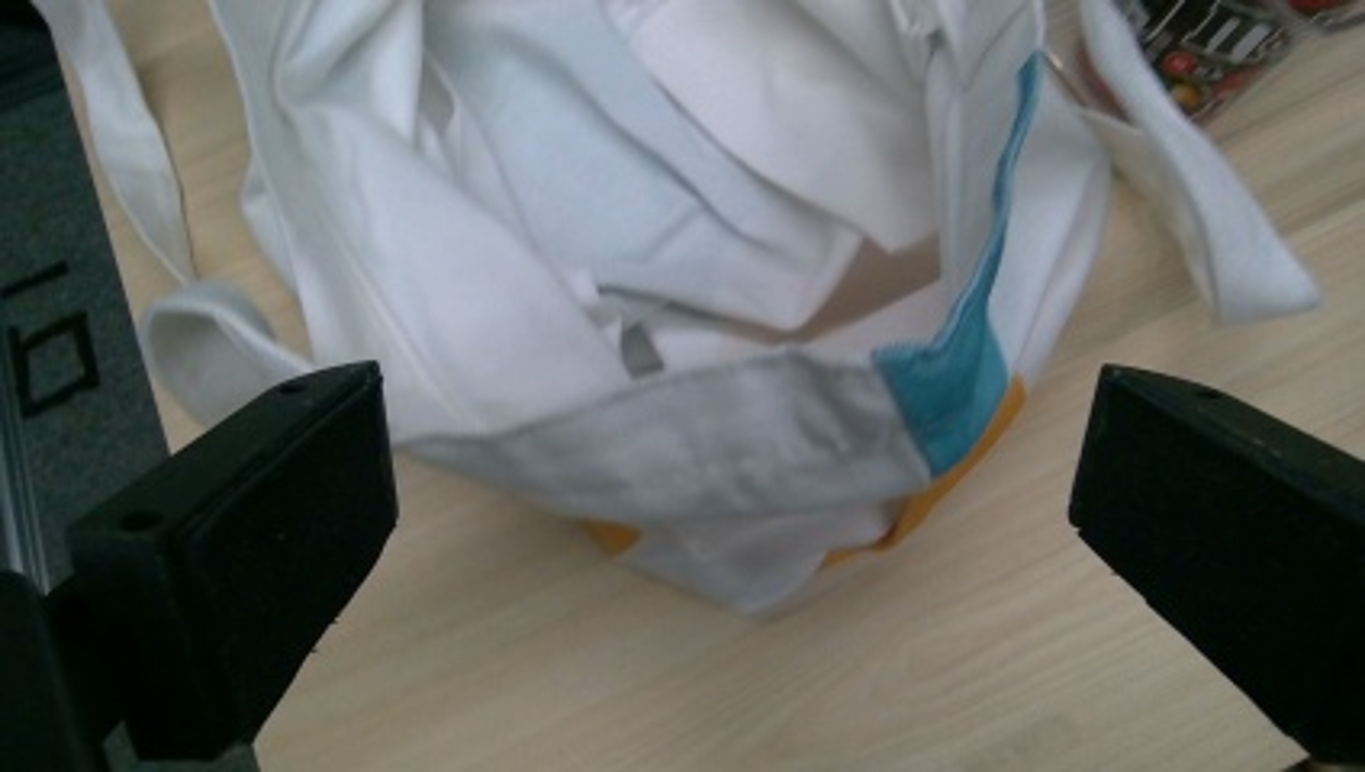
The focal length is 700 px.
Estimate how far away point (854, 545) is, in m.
0.21
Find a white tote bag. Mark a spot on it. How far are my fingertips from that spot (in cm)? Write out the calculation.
Where the fingertips would meet: at (745, 398), depth ~ 11.2 cm
White tote bag: at (690, 233), depth ~ 26.2 cm
Forward = object depth - fingertip depth = 26.2 - 11.2 = 15.0 cm
Right of the fingertips ~ -0.7 cm
Down from the fingertips ~ -5.9 cm
Straight-line distance = sqrt(forward**2 + right**2 + down**2) = sqrt(15.0**2 + (-0.7)**2 + (-5.9)**2) = 16.1 cm
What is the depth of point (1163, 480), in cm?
7.9
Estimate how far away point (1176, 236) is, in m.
0.25
